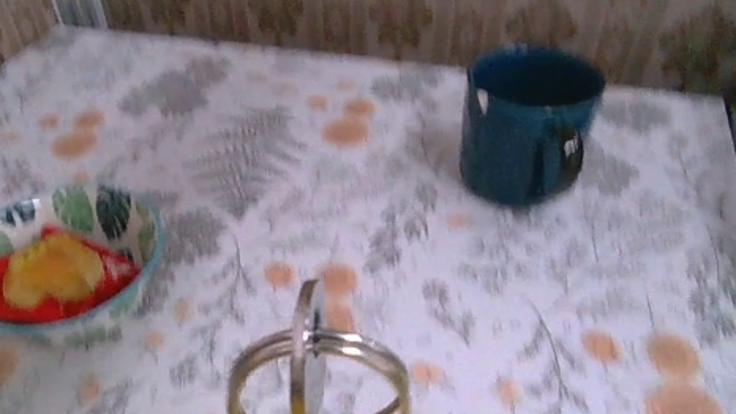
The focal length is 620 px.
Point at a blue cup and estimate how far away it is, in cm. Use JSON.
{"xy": [528, 127], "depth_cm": 38.9}
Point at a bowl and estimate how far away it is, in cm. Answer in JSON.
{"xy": [117, 229], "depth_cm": 40.6}
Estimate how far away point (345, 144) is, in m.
0.517
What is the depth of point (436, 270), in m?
0.407
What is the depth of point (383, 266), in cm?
41.3
